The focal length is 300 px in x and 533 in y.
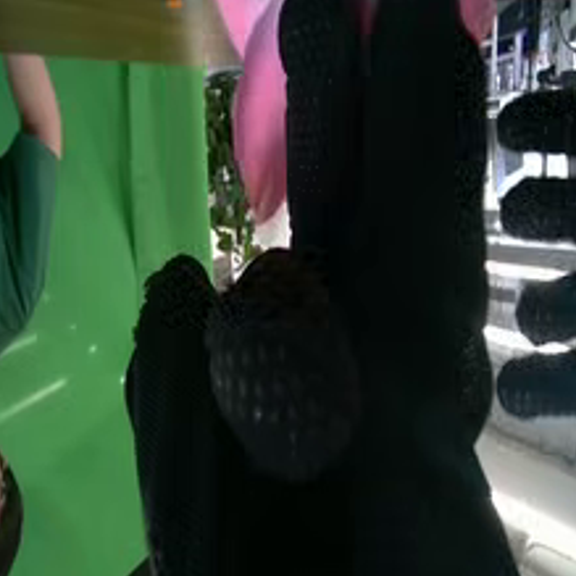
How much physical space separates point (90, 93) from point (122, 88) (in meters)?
0.124

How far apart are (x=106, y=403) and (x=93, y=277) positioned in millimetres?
279

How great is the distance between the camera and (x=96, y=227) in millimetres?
1078

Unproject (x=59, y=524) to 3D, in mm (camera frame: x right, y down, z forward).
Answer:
(-796, 464, 1033)

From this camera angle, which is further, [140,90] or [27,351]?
[140,90]

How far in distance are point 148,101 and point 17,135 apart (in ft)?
2.320

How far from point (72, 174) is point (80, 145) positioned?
6.6 centimetres

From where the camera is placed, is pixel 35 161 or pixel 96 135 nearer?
pixel 35 161

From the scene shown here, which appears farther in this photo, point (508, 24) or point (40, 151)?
point (508, 24)

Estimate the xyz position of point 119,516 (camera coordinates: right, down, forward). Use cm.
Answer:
(-68.0, 52.0, 119.8)

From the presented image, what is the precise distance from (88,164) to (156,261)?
323mm

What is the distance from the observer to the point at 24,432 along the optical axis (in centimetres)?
94.0

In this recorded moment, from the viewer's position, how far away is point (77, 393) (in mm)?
1057

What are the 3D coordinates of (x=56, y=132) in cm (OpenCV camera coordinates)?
(-49.7, -18.8, 63.4)

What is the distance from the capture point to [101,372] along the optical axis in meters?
1.118

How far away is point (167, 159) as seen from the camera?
1.311 metres

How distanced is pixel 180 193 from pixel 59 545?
87.1cm

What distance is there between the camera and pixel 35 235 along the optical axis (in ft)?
2.016

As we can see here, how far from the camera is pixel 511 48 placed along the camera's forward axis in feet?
7.049

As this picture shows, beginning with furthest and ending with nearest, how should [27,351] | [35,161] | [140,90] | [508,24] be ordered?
[508,24] > [140,90] > [27,351] > [35,161]

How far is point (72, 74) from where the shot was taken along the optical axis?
1019 millimetres

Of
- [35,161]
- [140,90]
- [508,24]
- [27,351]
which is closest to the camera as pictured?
[35,161]

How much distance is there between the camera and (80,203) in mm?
1035
